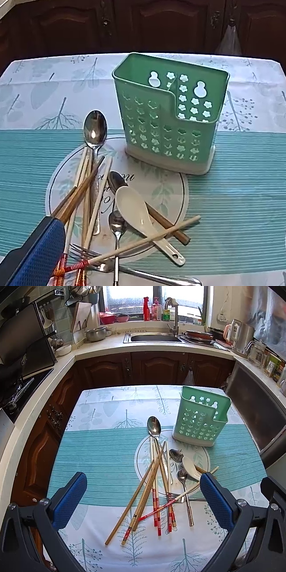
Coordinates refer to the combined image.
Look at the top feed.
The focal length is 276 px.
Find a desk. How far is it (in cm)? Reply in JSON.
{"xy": [252, 197], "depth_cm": 38.0}
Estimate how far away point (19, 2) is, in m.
0.755
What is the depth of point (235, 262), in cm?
32.2
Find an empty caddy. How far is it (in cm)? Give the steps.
Position in the image: (170, 113)
Edge pixels: (118, 105), (218, 124)
Apparent size = √((218 − 118)² + (124 − 105)²) = 102 px
True size ≈ 13.1 cm
Depth = focal length × true size ÷ apparent size = 276 × 13.1 ÷ 102 = 35.4 cm
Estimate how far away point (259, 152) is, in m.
0.431
